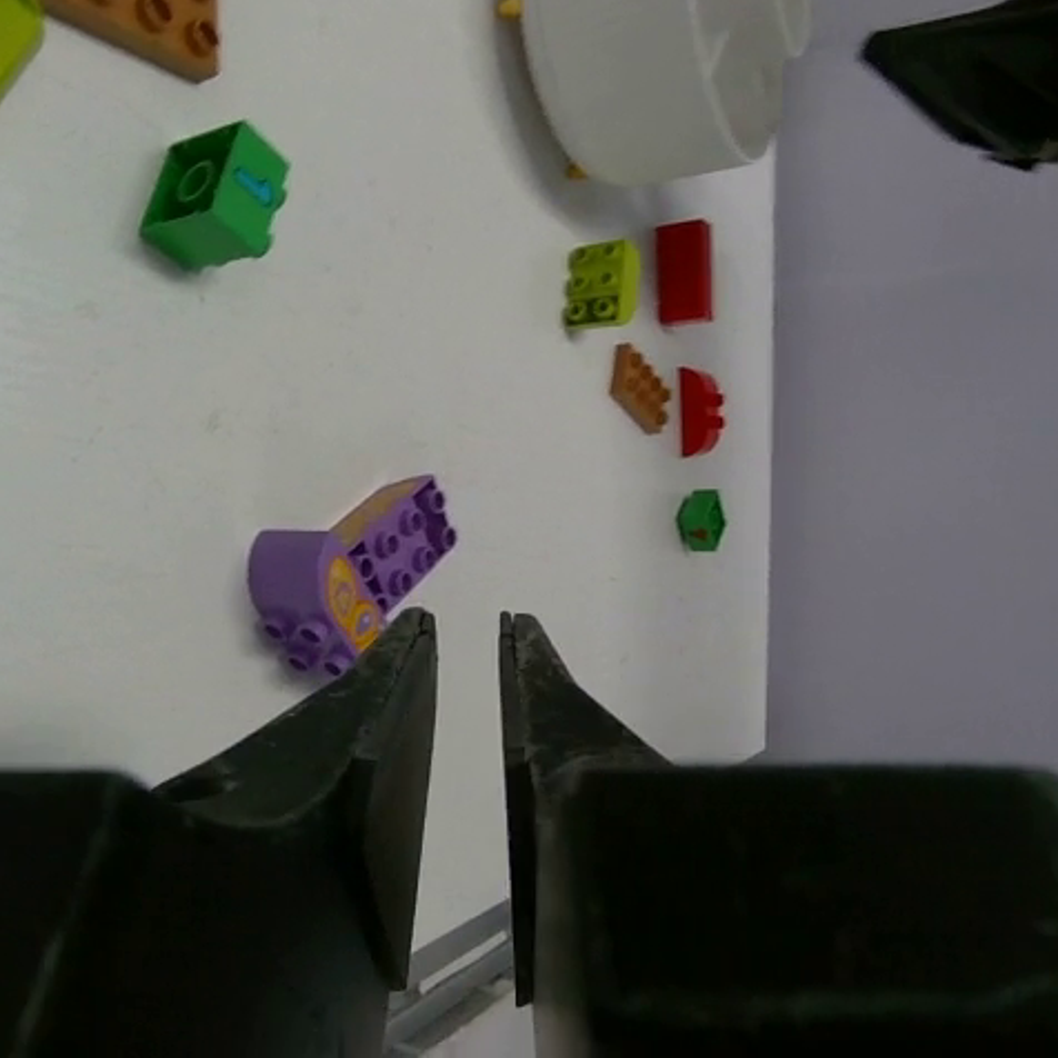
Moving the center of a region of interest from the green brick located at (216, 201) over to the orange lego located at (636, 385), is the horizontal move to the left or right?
right

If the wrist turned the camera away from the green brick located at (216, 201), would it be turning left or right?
right

